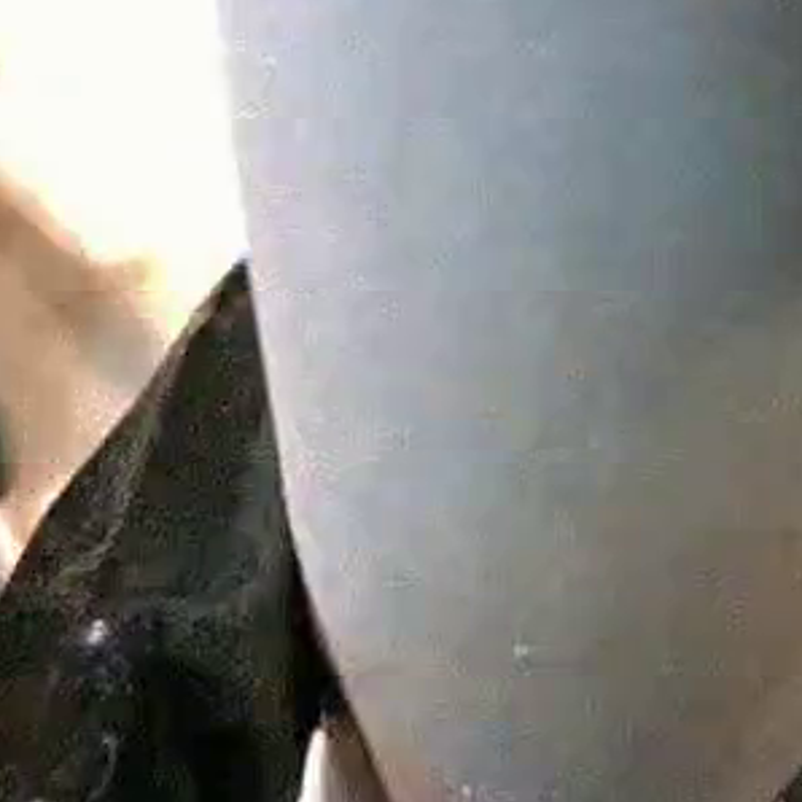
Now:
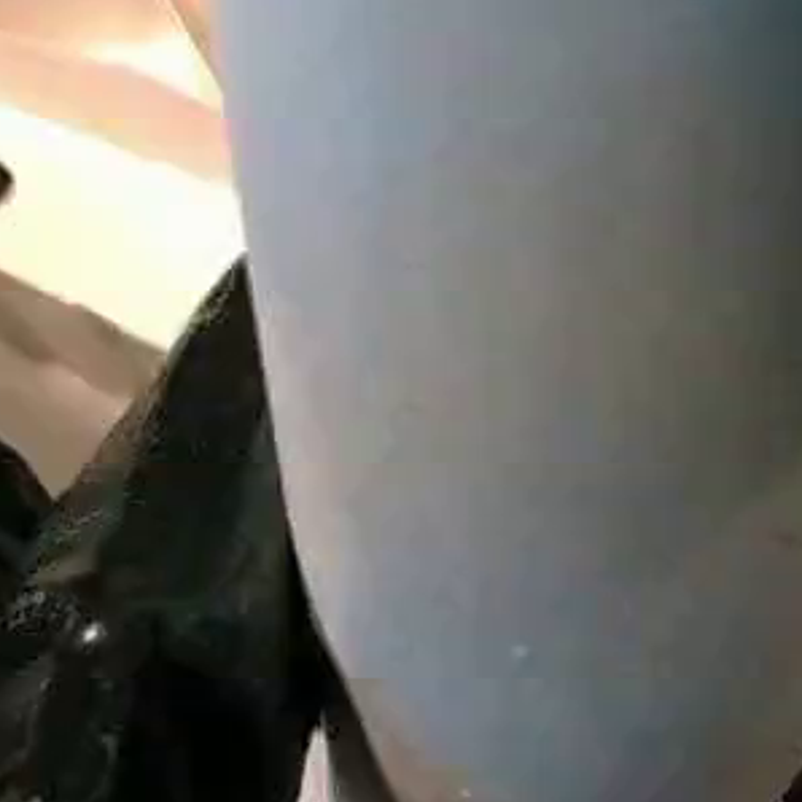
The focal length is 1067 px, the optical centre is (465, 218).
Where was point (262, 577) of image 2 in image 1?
on the gripper
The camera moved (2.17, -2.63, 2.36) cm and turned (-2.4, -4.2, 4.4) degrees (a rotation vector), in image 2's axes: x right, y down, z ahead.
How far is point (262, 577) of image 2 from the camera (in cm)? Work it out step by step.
In image 1: it moves with the camera, so can't triangulate
Depth by eye ≈ 6.8 cm
